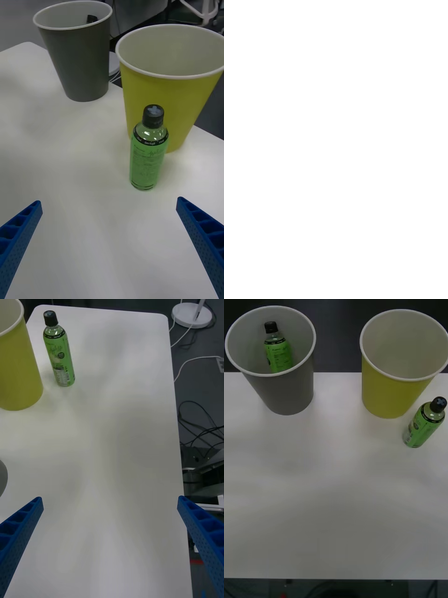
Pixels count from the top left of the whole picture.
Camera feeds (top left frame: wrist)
Q1. Can you tell if the plastic bottle seen at (x=149, y=149) is more than 70 cm away from the camera? Return a boolean.
A1. False

Q2. Can you tell if the yellow cup seen at (x=168, y=84) is more than 40 cm away from the camera? Return a boolean.
A2. False

Q3. Can you tell if the spot at pixel (x=45, y=66) is more than 50 cm away from the camera? Return a boolean.
A3. True

Q4. Can you tell if the gray bin seen at (x=78, y=56) is more than 40 cm away from the camera? Return a boolean.
A4. True

